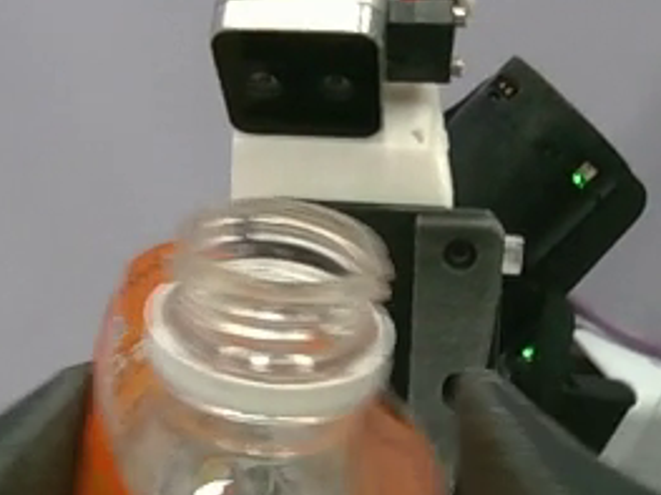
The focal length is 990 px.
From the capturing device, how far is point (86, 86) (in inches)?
25.33

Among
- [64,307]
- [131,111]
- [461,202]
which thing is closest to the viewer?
[461,202]

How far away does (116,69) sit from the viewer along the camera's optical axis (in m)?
0.64

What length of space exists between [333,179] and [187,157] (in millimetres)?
426

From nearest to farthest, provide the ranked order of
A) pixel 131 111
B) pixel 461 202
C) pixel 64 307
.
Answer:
pixel 461 202 < pixel 131 111 < pixel 64 307

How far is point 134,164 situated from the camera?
26.49 inches

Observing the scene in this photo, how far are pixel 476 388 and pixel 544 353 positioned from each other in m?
0.23

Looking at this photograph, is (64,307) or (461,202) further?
(64,307)

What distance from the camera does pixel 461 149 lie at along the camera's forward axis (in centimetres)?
34.0

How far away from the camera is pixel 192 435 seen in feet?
0.41

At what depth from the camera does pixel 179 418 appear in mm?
125

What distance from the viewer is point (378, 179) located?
260 millimetres

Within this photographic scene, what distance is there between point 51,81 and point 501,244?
1.547 feet

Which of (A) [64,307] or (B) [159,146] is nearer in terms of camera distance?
(B) [159,146]

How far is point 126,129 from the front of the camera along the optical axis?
660mm

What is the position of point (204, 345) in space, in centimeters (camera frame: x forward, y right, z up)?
(12.9, -1.6, -1.3)

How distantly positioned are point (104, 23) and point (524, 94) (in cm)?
36.5

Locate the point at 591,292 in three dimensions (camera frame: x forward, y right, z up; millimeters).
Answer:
(754, 200, -35)

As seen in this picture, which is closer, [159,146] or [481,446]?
[481,446]

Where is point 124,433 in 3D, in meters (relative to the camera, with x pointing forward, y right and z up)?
(0.125, -0.026, -0.024)

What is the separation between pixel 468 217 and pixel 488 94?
11.6 cm

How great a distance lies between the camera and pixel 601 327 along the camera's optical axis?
0.43 m
